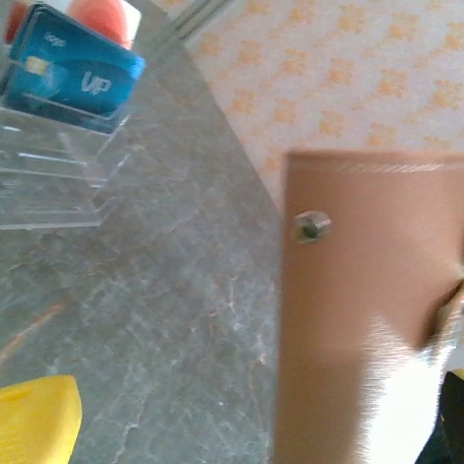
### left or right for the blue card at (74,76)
left

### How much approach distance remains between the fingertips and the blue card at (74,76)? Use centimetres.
18.9 cm

